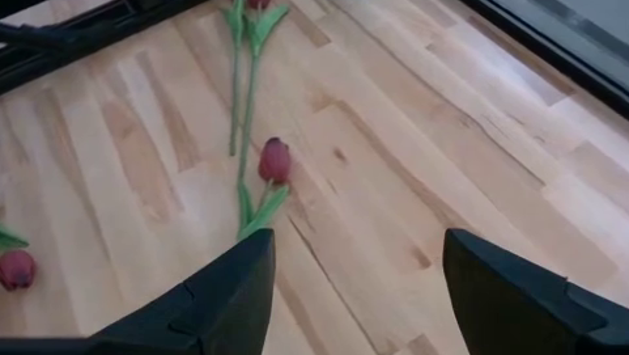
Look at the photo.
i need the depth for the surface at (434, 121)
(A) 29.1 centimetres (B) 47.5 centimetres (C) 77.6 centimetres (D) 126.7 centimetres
(B) 47.5 centimetres
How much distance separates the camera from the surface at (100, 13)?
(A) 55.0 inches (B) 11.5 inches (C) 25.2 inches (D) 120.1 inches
(C) 25.2 inches
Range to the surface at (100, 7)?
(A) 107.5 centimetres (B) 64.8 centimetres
(B) 64.8 centimetres
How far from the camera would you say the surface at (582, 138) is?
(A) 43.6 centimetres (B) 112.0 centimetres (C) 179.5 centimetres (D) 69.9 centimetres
(A) 43.6 centimetres
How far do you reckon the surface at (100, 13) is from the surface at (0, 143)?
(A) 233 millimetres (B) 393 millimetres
(A) 233 millimetres
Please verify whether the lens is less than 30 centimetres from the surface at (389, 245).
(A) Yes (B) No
(B) No
